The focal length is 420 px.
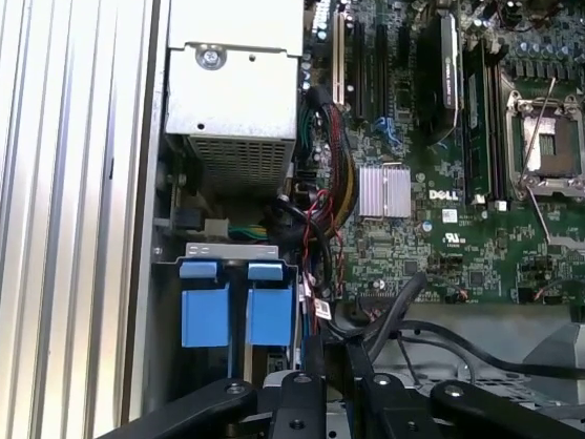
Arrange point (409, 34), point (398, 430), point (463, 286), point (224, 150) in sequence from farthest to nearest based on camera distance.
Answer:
point (409, 34), point (463, 286), point (224, 150), point (398, 430)

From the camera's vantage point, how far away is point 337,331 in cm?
33.0

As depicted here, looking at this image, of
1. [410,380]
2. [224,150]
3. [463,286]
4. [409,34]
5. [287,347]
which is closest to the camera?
[287,347]

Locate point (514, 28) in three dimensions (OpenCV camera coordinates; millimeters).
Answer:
(207, -178, 385)

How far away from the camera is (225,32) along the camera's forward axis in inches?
8.12

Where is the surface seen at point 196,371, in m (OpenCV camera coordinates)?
(-0.074, 0.119, 0.323)

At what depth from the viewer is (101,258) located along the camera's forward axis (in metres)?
0.338

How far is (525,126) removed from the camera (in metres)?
0.373

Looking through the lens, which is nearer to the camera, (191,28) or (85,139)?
(191,28)

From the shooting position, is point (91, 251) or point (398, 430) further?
point (91, 251)

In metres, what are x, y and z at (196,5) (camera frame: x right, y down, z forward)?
(-0.047, -0.106, 0.207)

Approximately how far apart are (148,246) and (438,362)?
0.270m

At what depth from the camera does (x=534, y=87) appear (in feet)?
1.251

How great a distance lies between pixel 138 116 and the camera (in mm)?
363

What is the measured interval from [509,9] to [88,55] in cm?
38.3

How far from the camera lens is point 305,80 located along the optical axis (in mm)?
358

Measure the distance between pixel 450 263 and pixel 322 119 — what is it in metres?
0.166

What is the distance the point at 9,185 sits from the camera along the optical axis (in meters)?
0.338

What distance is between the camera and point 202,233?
0.240 meters

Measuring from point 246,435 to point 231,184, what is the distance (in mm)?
209

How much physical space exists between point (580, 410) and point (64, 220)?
381mm

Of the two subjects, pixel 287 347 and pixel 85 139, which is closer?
pixel 287 347
